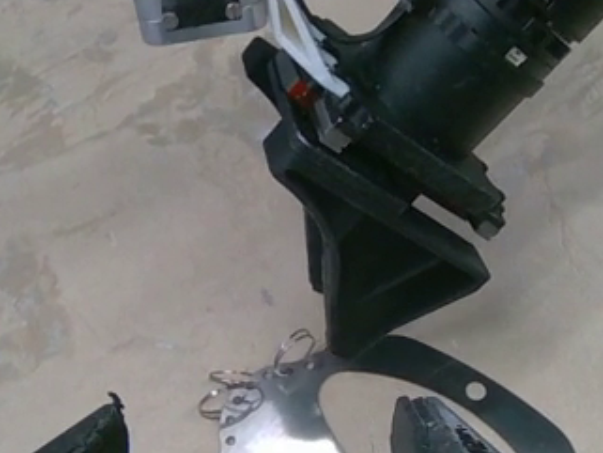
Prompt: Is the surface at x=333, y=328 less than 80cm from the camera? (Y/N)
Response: Y

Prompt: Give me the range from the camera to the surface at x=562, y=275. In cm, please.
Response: 37.8cm

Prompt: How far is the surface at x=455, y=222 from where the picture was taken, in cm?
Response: 38.2cm

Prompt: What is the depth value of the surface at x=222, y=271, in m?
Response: 0.403m

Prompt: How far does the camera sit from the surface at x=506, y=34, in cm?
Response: 26.0cm

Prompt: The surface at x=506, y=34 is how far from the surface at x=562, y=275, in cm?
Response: 15.6cm

